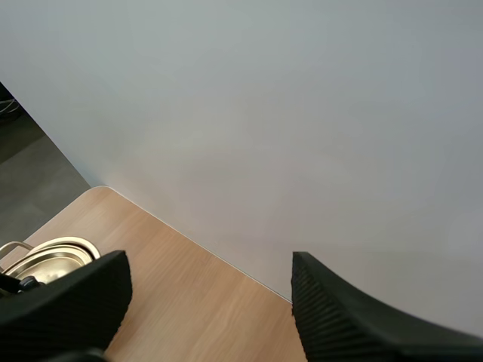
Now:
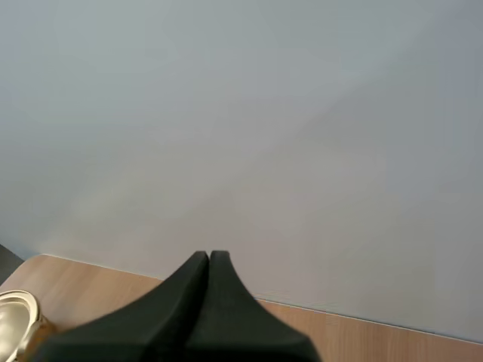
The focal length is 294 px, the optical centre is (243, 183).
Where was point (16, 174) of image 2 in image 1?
[111, 121]
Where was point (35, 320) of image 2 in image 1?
hidden
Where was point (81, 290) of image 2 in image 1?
[143, 243]
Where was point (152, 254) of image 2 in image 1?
[231, 243]
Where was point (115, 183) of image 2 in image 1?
[232, 179]
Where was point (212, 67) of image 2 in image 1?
out of view
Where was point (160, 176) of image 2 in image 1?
[302, 201]
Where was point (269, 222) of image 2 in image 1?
[421, 298]
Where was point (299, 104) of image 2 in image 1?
out of view
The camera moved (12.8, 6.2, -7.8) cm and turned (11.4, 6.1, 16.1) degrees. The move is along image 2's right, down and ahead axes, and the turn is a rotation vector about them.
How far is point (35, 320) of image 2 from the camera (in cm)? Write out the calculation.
Match in image 1: hidden, so can't triangulate
Estimated depth ≈ 45.8 cm
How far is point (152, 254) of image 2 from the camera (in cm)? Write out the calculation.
Match in image 1: (231, 243)
Lens distortion: small
With the camera's turn undone = (231, 243) rotated by (-11.4, -6.1, -16.1) degrees = (225, 313)
Disparity in x = 225 - 152 = 73 px
Pixels from centre = 225 - 243 = -18 px
Depth = (focal length * move right - pixels from centre * move ahead) / disparity = (294 * 12.8 - (-18) * (-7.8)) / 73 = (3763.2 - 140.4) / 73 = 3622.8 / 73 = 49.6 cm
